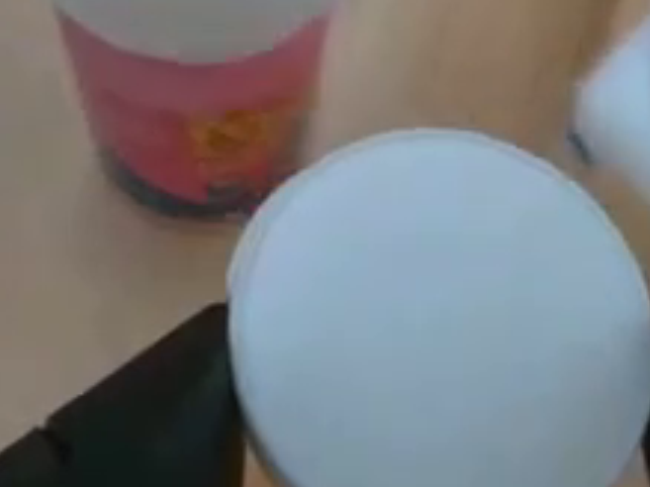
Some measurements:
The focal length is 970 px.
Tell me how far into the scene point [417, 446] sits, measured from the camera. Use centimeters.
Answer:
Around 9.4 cm.
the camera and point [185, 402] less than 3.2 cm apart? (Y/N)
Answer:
N.
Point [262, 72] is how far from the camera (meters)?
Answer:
Depth: 0.120 m.
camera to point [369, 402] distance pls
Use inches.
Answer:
I'd say 3.7 in.
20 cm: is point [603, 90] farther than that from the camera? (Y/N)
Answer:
N.
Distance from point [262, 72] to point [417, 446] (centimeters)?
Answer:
~5.1 cm
